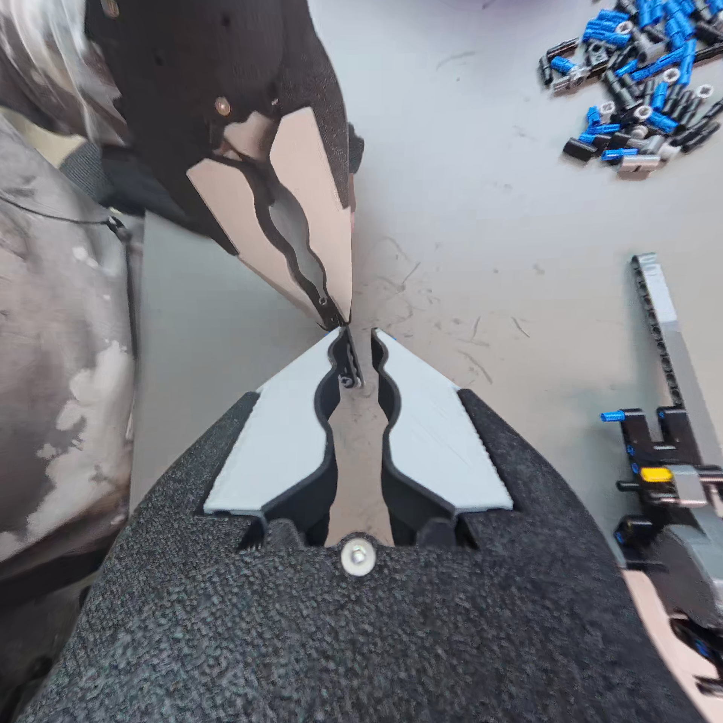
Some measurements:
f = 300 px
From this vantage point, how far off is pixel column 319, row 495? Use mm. The depth is 71 mm.
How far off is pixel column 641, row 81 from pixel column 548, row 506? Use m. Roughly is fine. About 0.25 m apart.
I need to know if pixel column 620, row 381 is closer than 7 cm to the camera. No
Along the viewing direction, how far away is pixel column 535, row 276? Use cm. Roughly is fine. Maybe 18 cm.
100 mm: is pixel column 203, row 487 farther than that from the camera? No
